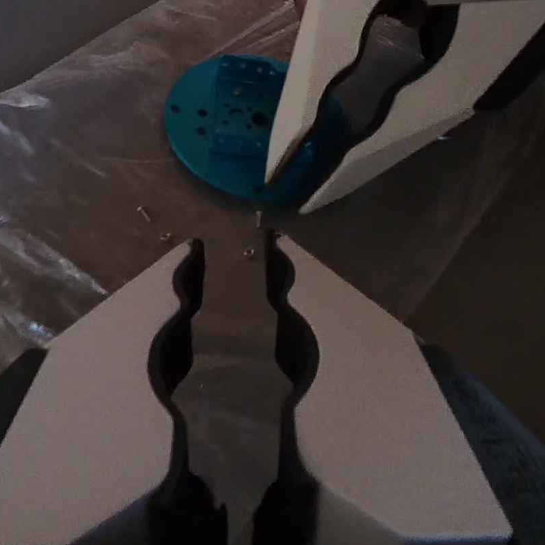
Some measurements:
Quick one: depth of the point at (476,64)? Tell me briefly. The camera is separated from the point at (476,64) by 18 cm.
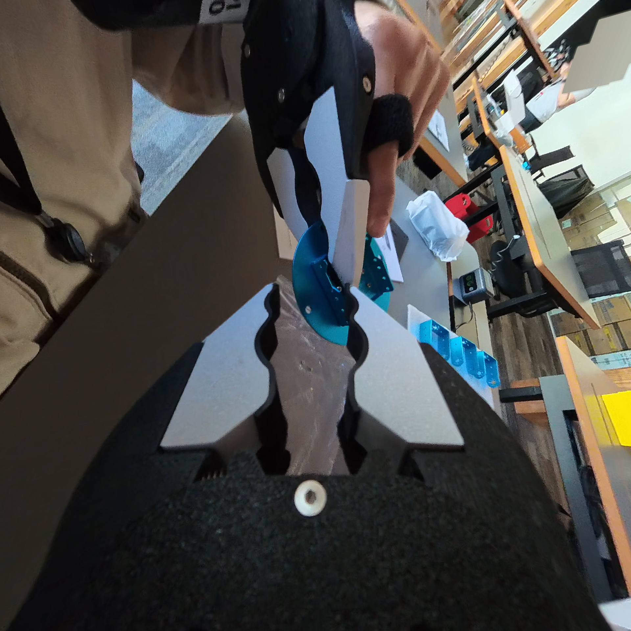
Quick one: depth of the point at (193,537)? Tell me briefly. The camera is separated from the point at (193,537) by 4 cm.
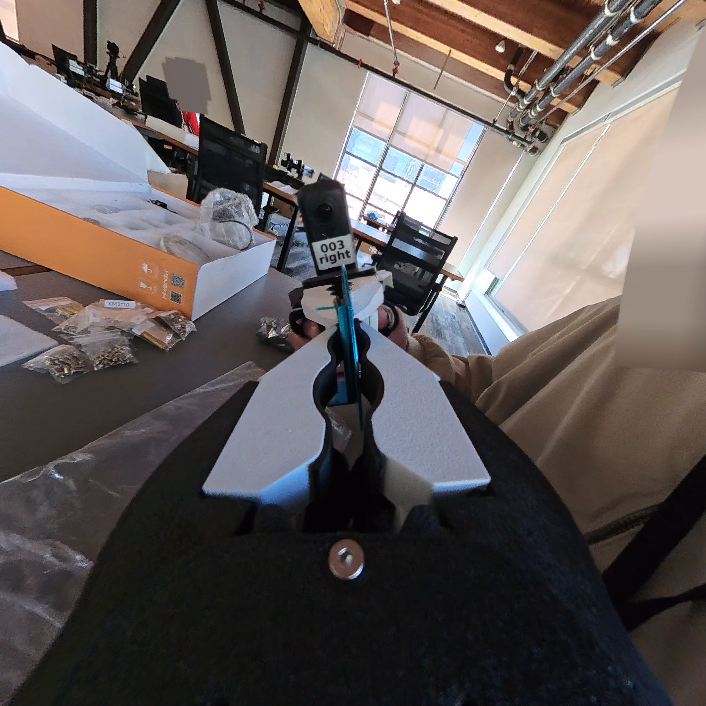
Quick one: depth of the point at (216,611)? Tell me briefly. The camera is separated from the point at (216,611) by 4 cm.
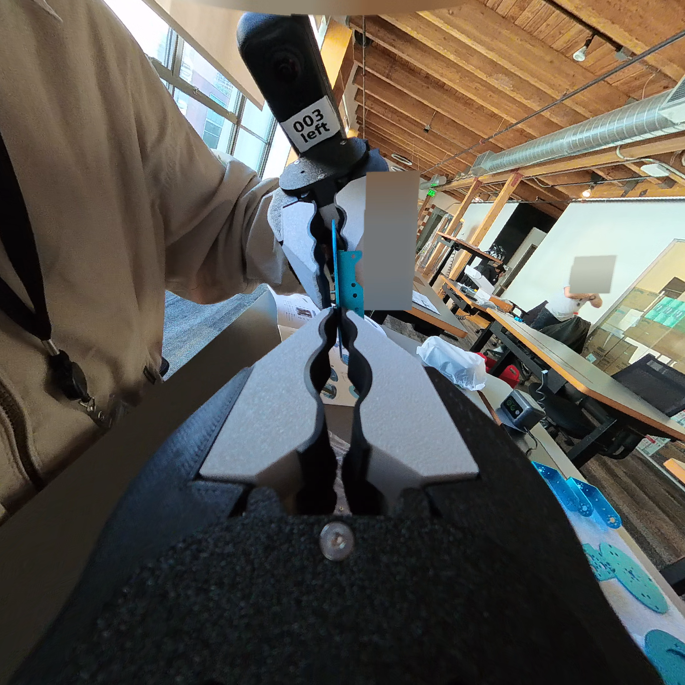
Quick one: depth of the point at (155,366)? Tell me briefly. The camera is separated from the point at (155,366) by 37 cm.
